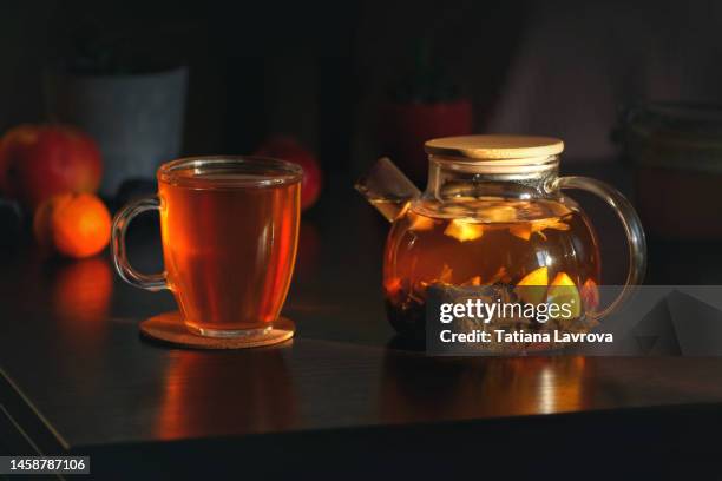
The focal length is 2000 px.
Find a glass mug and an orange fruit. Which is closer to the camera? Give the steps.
Glass mug: at (222, 241), depth: about 128.4 cm
Orange fruit: at (72, 224), depth: about 157.2 cm
Comparison: 128.4 < 157.2
Closer to the camera: glass mug
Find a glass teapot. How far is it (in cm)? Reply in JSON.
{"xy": [493, 225], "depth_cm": 126.0}
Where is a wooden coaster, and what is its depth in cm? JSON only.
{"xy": [190, 340], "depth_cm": 131.3}
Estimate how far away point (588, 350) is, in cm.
130.2
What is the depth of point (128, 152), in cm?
191.1
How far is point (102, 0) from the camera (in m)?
2.48
